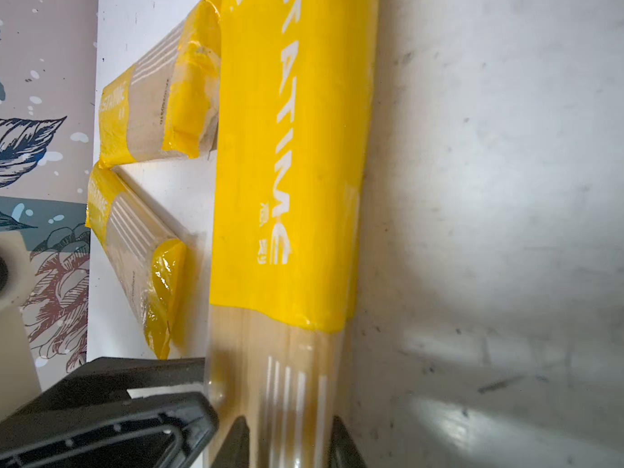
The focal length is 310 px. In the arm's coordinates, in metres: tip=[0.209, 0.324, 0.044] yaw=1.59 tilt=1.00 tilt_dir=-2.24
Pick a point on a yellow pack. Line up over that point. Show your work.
Yellow pack: at (159, 103)
Spot straight below the gripper: (283, 431)
Error right in the image ≈ -0.117 m
Error up in the image ≈ 0.151 m
Image right, in the arm's axes = (cos(yaw), sin(yaw)) = (cos(1.59), sin(1.59)) = (-0.019, 1.000)
Image up, in the arm's axes = (-sin(yaw), cos(yaw)) = (-1.000, -0.019)
Move = error right × image right + error up × image up = -0.117 × (-0.019, 1.000) + 0.151 × (-1.000, -0.019) = (-0.149, -0.120) m
New position = tip + move = (0.209, 0.324) + (-0.149, -0.120) = (0.060, 0.204) m
Length of the move = √((-0.149)² + (-0.120)²) = 0.191 m
Lined up to begin with (within 0.02 m)? 0.191 ≥ 0.02, so no
